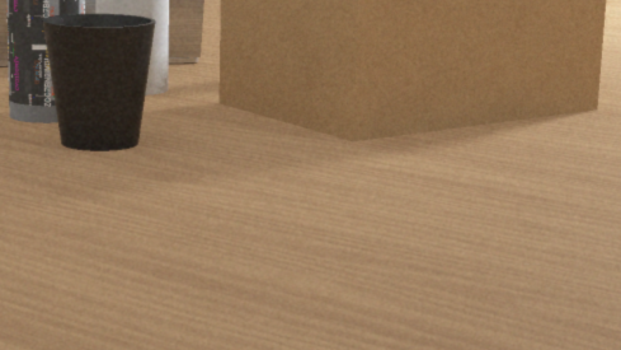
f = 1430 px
- how much behind the cup located at column 99, row 78 is the point at column 141, row 12
Give it in centimeters. Answer in a sentence.
- That's about 25 centimeters.
- The point at column 93, row 270 or the point at column 592, row 168, farther from camera? Answer in a sentence.
- The point at column 592, row 168 is the more distant one.
- Which one is less deep in the scene, the point at column 288, row 203 or the point at column 569, row 92? Answer in a sentence.
- The point at column 288, row 203 is in front.
- How far is the point at column 386, row 59 from where the picture was taken in centimeters? Tell me briefly.
- 120 centimeters, roughly.
- Find the real distance, not the image one, between the point at column 423, row 22 and the cup located at column 99, row 78. Give it in centimeters. Tell me briefly.
- Somewhere around 29 centimeters.
